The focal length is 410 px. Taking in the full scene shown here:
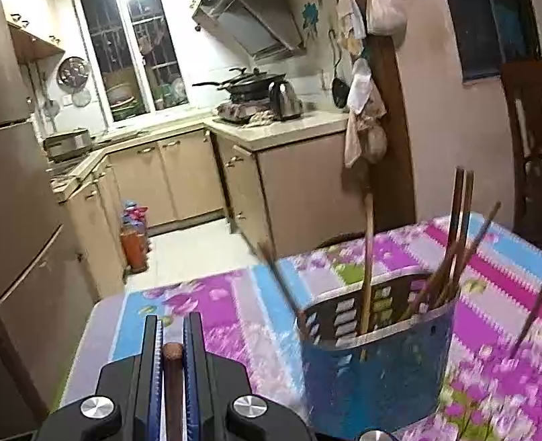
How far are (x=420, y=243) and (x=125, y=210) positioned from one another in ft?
8.284

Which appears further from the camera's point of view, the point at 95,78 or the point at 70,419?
the point at 95,78

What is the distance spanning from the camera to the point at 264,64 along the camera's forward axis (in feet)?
9.599

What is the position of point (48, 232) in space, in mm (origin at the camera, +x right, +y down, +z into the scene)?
(-627, 35, 1050)

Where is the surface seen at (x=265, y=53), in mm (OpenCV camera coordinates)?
(3, -1098, 2599)

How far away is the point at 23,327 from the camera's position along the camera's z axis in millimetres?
782

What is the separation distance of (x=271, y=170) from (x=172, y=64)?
2.135 metres

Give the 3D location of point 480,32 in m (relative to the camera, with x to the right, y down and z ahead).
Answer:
(1.064, -0.865, 1.668)

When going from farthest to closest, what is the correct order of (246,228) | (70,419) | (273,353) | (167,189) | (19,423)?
(167,189) → (246,228) → (19,423) → (273,353) → (70,419)

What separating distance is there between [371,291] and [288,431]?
324mm

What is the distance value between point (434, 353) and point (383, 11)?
1376mm

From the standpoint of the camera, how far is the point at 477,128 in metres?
1.698

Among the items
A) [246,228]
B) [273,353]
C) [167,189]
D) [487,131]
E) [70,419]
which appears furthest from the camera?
[167,189]

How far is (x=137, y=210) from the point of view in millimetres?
2896

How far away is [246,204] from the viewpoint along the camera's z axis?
2.284 m

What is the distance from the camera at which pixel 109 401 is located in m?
0.075

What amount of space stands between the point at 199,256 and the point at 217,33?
1897mm

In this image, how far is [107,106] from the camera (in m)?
3.247

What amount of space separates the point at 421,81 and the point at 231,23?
1.549 meters

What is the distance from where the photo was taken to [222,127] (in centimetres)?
240.9

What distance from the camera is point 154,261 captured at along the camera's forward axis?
8.995 ft

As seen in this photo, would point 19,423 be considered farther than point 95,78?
No

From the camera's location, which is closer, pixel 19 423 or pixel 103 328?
pixel 103 328
